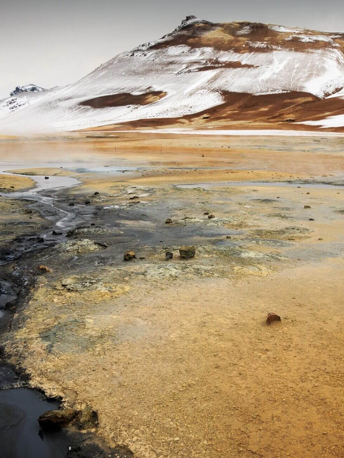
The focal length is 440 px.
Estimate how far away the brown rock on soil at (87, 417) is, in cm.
421.9
